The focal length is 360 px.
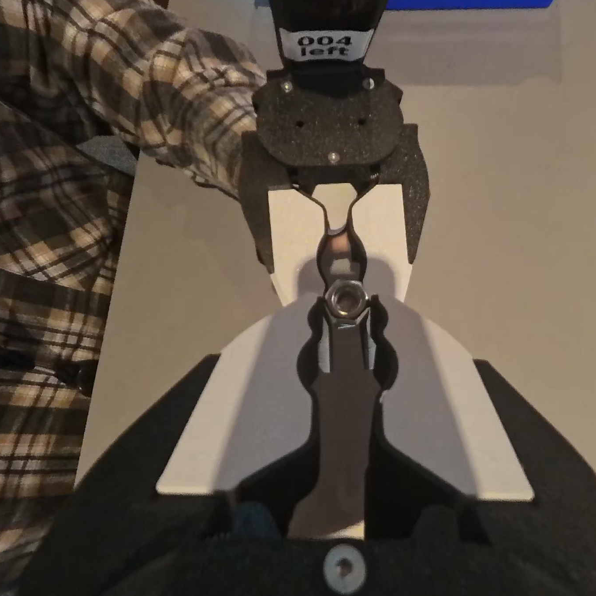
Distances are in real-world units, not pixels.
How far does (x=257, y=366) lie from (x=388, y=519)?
215mm

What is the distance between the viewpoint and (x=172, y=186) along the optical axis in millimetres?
351

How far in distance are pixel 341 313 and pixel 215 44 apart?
249 millimetres

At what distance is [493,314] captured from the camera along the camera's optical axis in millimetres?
261

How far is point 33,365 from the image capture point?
1.026 feet

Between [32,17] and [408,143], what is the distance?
0.998ft

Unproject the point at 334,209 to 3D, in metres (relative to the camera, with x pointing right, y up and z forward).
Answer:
(0.023, 0.049, 0.203)

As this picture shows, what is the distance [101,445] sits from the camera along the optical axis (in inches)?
11.64

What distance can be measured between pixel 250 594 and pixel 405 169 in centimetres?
17.8

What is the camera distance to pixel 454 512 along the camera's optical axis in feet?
0.181

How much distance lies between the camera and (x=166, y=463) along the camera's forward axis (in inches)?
2.71

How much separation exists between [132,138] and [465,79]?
309 mm

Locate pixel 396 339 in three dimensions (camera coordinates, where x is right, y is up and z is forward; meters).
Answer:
(0.029, -0.012, 0.098)

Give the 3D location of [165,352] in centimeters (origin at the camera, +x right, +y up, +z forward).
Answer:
(-10.5, -4.6, 30.7)

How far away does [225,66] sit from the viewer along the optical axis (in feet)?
0.905

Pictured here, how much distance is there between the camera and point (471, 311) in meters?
0.266

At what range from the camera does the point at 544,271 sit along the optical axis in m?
0.262
